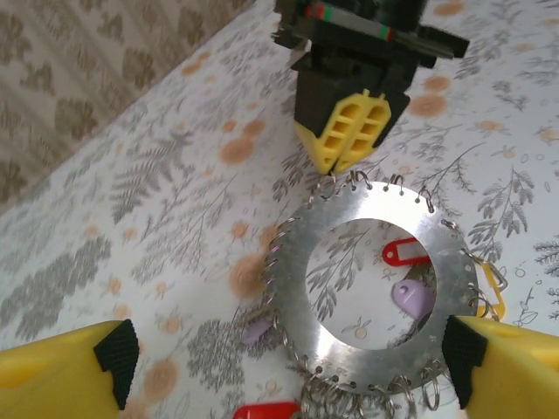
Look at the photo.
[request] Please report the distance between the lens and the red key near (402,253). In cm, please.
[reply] 26.9
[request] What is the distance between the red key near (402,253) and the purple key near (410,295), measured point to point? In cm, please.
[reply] 3.5
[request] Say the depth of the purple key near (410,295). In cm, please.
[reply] 24.7
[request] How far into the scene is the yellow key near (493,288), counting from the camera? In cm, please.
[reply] 23.5
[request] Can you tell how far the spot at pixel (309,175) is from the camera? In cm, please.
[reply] 35.1
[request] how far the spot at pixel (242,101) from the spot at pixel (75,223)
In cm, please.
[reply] 26.6
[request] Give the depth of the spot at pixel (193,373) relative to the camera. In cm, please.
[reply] 25.7
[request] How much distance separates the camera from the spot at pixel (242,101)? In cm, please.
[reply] 47.5
